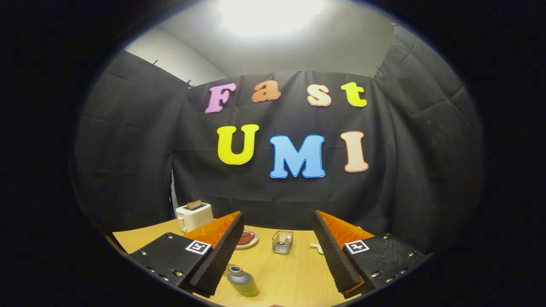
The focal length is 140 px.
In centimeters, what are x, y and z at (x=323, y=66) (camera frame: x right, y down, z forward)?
(84.3, -190.7, 187.4)

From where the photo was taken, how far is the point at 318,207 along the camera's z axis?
0.77 metres

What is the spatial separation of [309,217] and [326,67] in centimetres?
264.8

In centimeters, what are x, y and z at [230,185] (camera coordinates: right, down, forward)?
(-31.4, 20.2, 89.3)

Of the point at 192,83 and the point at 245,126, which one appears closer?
the point at 245,126

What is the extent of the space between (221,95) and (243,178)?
83.9cm

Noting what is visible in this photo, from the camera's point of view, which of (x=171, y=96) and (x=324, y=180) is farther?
(x=171, y=96)

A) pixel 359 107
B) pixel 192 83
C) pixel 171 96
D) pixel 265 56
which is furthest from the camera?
pixel 265 56

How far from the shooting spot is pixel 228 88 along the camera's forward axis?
3.419 ft

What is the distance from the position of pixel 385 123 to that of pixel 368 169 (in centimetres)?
41.5

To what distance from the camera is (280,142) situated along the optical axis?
871mm

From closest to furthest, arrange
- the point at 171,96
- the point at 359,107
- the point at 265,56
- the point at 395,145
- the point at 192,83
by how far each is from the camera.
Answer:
the point at 395,145
the point at 359,107
the point at 171,96
the point at 192,83
the point at 265,56

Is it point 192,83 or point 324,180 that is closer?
point 324,180

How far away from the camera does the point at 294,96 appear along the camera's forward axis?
3.015 ft

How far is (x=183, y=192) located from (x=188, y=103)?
3.218 ft

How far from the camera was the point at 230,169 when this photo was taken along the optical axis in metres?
0.91

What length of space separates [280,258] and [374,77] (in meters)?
1.61

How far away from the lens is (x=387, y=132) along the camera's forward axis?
28.15 inches

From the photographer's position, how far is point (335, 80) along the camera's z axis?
908 millimetres

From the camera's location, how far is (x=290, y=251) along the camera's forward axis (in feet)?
1.50

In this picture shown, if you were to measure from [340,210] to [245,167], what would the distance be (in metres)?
0.68

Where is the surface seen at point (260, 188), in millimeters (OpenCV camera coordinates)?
(-99, 212, 854)

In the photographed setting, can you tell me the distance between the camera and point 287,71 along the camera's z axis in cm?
96.9
